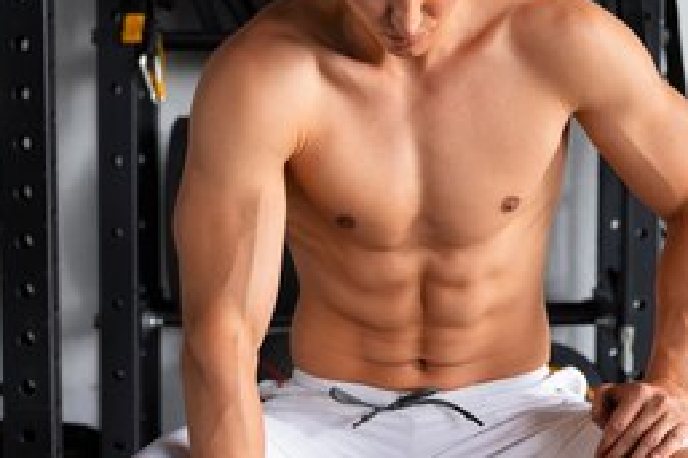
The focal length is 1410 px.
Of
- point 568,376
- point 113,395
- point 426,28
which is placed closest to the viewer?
point 426,28

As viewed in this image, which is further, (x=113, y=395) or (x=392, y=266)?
(x=113, y=395)

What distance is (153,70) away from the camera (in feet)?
9.13

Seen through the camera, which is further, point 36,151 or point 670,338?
point 36,151

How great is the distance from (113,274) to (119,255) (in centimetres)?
4

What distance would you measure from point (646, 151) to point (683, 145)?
0.15ft

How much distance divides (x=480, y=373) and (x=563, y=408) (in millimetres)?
119

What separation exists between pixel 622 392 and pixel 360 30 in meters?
0.54

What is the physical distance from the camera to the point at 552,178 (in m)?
1.83

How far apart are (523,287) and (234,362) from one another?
0.45 meters

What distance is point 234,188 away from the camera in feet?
5.33

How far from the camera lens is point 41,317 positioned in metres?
2.20

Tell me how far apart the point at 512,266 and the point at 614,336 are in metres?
1.37

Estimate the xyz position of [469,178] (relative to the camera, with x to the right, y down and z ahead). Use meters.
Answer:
(0.15, -0.06, 1.73)

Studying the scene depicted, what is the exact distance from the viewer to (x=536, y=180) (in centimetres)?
176

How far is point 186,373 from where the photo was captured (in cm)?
162

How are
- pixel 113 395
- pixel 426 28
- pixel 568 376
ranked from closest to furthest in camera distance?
pixel 426 28 → pixel 568 376 → pixel 113 395

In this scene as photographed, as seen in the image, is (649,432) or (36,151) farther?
(36,151)

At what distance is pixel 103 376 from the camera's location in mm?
3043

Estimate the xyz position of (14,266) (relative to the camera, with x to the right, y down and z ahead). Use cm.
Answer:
(-51, 6, 220)

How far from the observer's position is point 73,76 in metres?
3.42

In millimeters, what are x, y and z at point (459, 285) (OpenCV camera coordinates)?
(147, 72, 1795)

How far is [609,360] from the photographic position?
10.5ft
